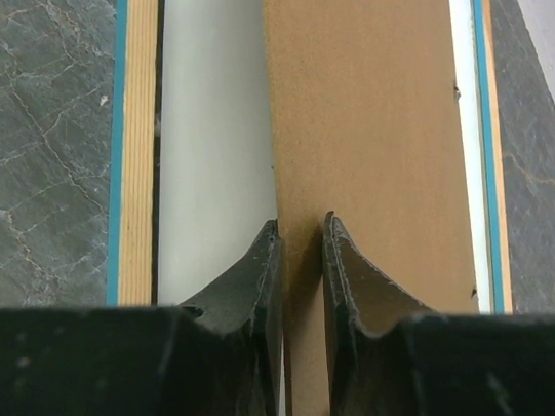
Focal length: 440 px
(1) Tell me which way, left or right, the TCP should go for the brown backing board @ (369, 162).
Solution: Right
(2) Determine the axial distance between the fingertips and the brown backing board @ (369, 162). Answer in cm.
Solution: 4.8 centimetres
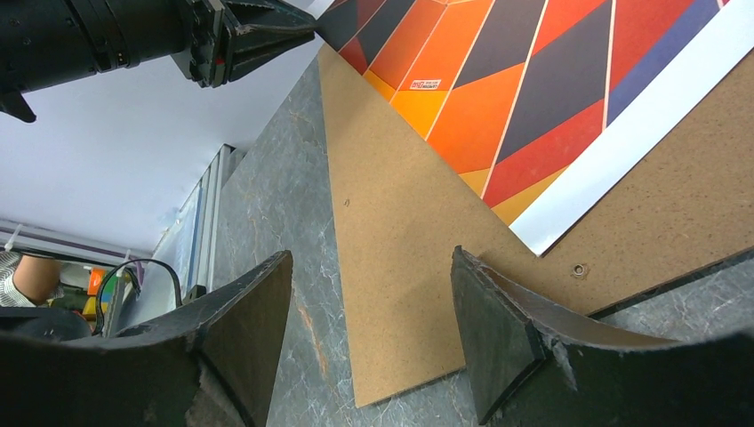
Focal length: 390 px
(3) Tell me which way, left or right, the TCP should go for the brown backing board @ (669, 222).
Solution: Right
